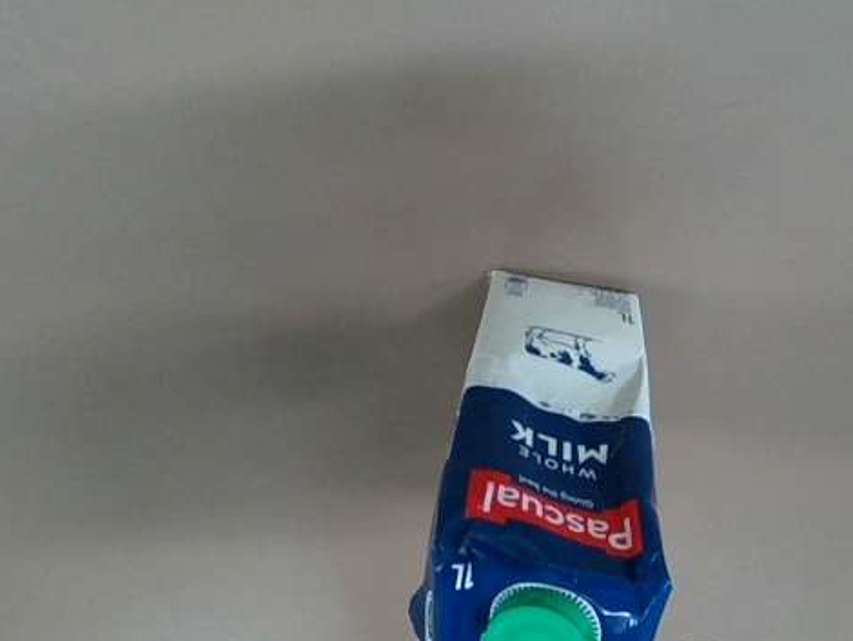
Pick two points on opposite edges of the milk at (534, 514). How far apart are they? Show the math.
Real size ≈ 6.9 cm
Endpoints: (437, 491), (662, 545)
Apparent size = √((662 - 437)² + (545 - 491)²) = 231 px
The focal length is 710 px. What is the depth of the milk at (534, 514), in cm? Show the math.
Distance = focal length × real size / apparent size = 710 × 6.9 / 231 = 21.2 cm
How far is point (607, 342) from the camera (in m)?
0.30
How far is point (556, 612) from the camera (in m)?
0.19
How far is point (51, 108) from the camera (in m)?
0.32
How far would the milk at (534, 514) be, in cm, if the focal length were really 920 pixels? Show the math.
Distance = focal length × real size / apparent size = 920 × 6.9 / 231 = 27.5 cm
